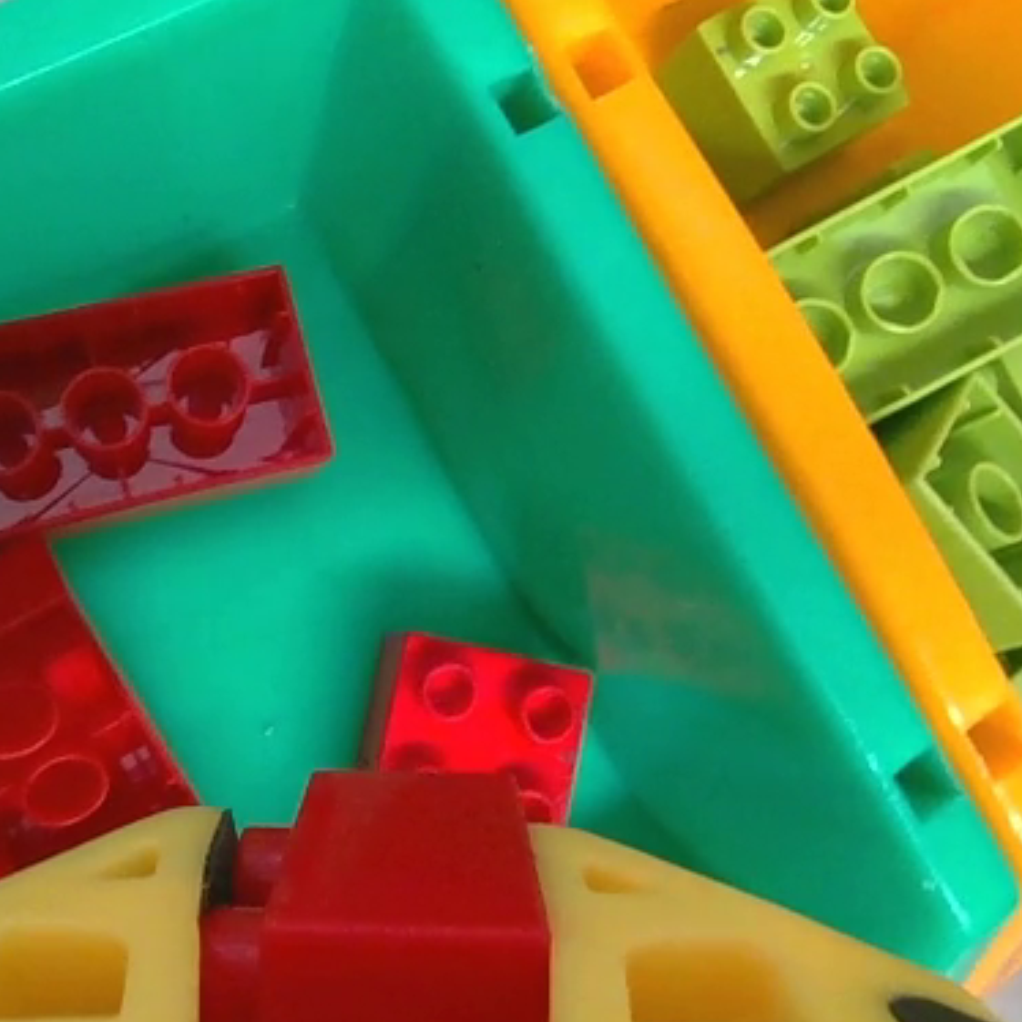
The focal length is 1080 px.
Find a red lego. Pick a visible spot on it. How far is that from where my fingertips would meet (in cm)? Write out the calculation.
Where the fingertips would meet: pixel (376, 879), depth ~ 9.4 cm
Red lego: pixel (72, 416), depth ~ 15.9 cm
Forward = object depth - fingertip depth = 15.9 - 9.4 = 6.5 cm
Right of the fingertips ~ -4.4 cm
Down from the fingertips ~ -4.5 cm
Straight-line distance = sqrt(forward**2 + right**2 + down**2) = sqrt(6.5**2 + (-4.4)**2 + (-4.5)**2) = 9.0 cm
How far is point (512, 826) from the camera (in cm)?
7.8
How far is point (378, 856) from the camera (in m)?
0.074
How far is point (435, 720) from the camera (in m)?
0.167
